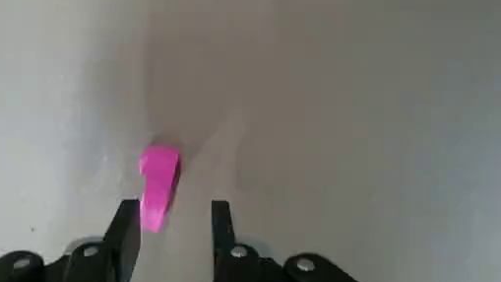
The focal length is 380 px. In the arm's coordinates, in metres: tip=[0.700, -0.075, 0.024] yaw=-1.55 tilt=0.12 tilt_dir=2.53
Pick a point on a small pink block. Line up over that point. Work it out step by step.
Small pink block: at (160, 159)
Where the gripper would land: (183, 192)
Error right in the picture ≈ -0.009 m
Error up in the picture ≈ 0.019 m
Picture right, in the arm's axes = (cos(yaw), sin(yaw)) = (cos(-1.55), sin(-1.55)) = (0.021, -1.000)
Picture up, in the arm's axes = (-sin(yaw), cos(yaw)) = (1.000, 0.021)
Move = error right × picture right + error up × picture up = -0.009 × (0.021, -1.000) + 0.019 × (1.000, 0.021) = (0.019, 0.009) m
New position = tip + move = (0.700, -0.075) + (0.019, 0.009) = (0.719, -0.066) m
Distance to move = √(0.019² + 0.009²) = 0.021 m
Lined up to begin with (within 0.02 m)? 0.021 ≥ 0.02, so no
